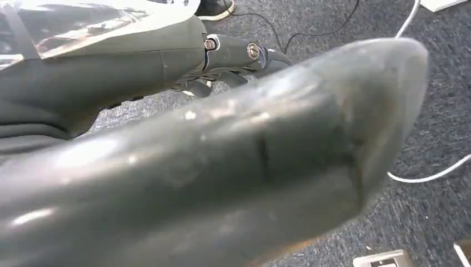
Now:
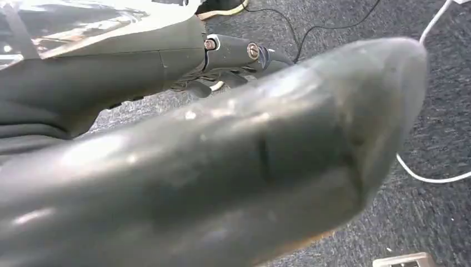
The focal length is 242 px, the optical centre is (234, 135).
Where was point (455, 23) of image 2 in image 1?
[429, 30]
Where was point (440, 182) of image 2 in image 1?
[415, 181]
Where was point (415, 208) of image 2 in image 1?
[393, 207]
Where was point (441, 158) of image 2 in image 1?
[417, 159]
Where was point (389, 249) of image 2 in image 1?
[368, 247]
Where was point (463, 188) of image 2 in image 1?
[436, 187]
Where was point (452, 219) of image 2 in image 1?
[426, 217]
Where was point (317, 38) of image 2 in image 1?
[300, 44]
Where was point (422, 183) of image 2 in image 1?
[399, 183]
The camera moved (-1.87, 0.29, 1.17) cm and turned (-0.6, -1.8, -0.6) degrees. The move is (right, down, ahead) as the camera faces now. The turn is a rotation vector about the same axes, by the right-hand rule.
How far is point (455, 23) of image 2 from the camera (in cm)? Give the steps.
Same point in image 1: (429, 30)
Lens distortion: small
Without the rotation = (429, 30) rotated by (0.6, 1.8, 0.6) degrees = (444, 26)
Parallax in x = 444 − 455 = -11 px
Pixels from centre = 444 − 234 = 210 px
Depth = (focal length × move right − pixels from centre × move ahead) / parallax = (242 × (-1.87) − 210 × 1.17) / (-11) = (-452.54 − 245.7) / (-11) = -698.24 / (-11) = 63.5 cm
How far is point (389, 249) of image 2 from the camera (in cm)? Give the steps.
Same point in image 1: (368, 247)
Lens distortion: small
Without the rotation = (368, 247) rotated by (0.6, 1.8, 0.6) degrees = (376, 247)
Parallax in x = 376 − 389 = -13 px
Pixels from centre = 376 − 234 = 142 px
Depth = (focal length × move right − pixels from centre × move ahead) / parallax = (242 × (-1.87) − 142 × 1.17) / (-13) = (-452.54 − 166.14) / (-13) = -618.68 / (-13) = 47.6 cm
